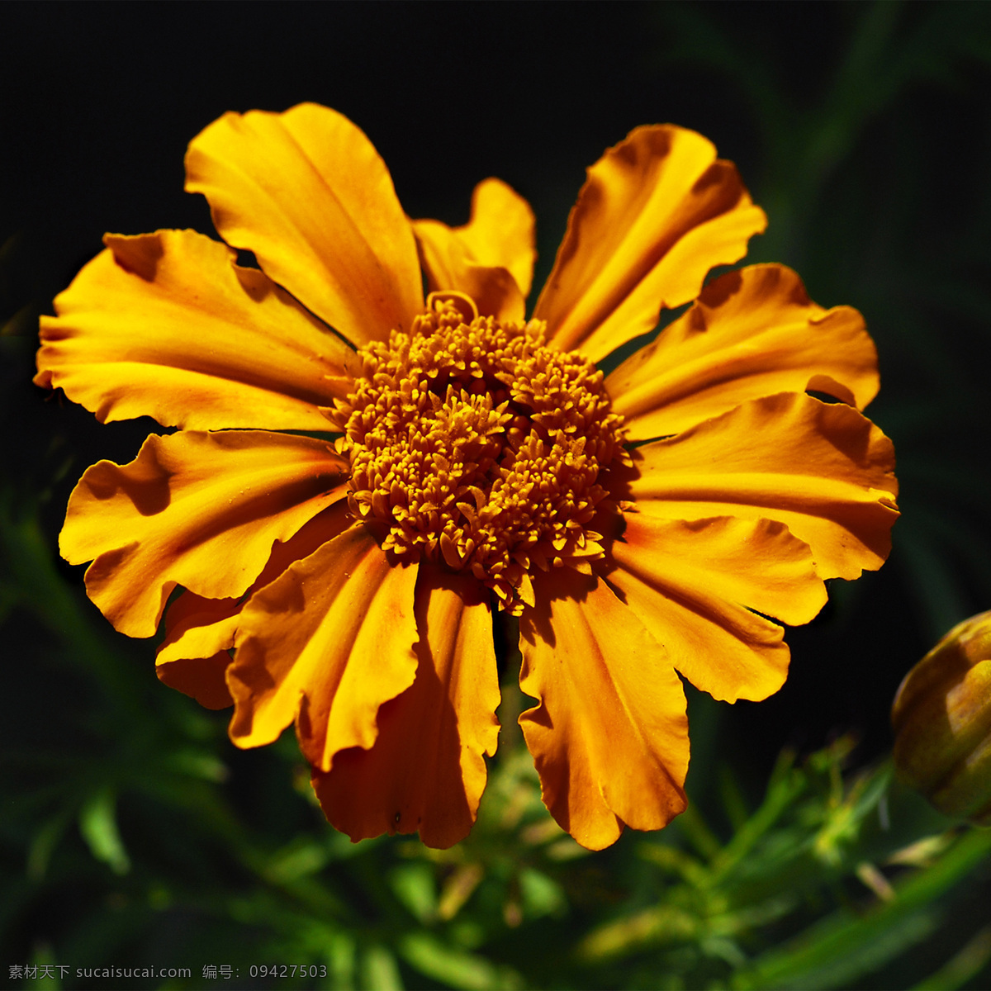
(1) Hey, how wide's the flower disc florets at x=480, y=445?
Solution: 0.7 inches
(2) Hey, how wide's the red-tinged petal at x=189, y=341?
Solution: 0.4 inches
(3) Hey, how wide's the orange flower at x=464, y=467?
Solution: 1.9 inches
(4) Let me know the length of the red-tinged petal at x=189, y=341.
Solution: 0.7 inches
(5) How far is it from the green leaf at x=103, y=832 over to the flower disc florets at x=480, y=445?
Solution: 1.7 inches
